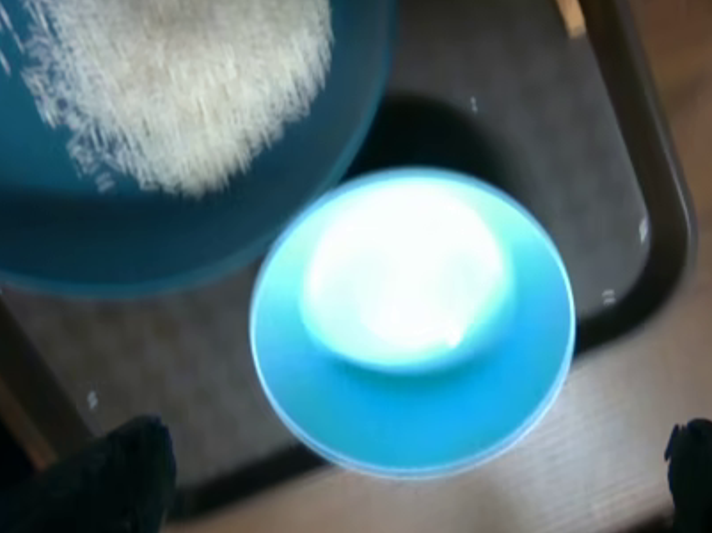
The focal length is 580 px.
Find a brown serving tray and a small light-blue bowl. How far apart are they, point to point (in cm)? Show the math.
Brown serving tray: pixel (521, 105), depth ~ 24.0 cm
Small light-blue bowl: pixel (395, 423), depth ~ 24.5 cm
Difference across the image ~ 14.4 cm
Depth difference = 24.5 - 24.0 = 0.5 cm
Total distance = sqrt(difference across the image**2 + depth difference**2) = sqrt(14.4**2 + 0.5**2) = 14.4 cm
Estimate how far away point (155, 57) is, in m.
0.219
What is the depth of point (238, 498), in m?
0.272
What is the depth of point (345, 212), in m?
0.222
